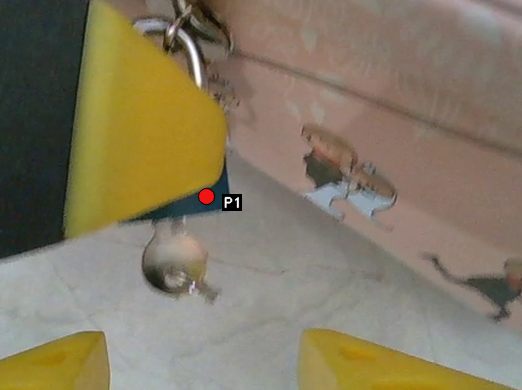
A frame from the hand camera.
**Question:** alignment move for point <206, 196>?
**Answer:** 0.0 inches to the right, 1.0 inches up

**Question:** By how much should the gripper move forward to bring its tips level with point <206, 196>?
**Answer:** 0.7 inches

